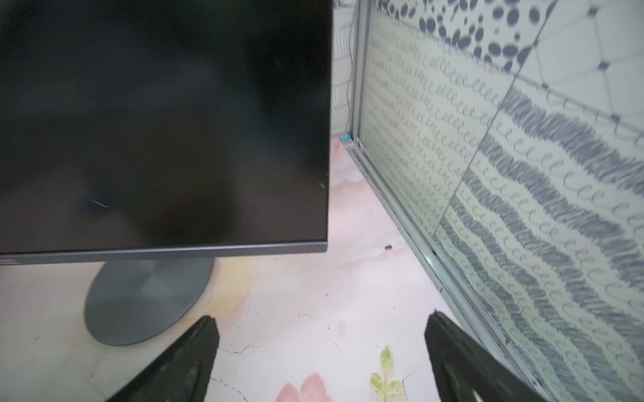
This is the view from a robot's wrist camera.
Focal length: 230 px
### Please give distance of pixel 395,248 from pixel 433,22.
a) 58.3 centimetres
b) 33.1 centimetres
b

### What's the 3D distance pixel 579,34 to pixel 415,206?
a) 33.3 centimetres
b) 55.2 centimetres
a

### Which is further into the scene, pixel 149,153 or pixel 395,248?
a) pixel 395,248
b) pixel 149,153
a

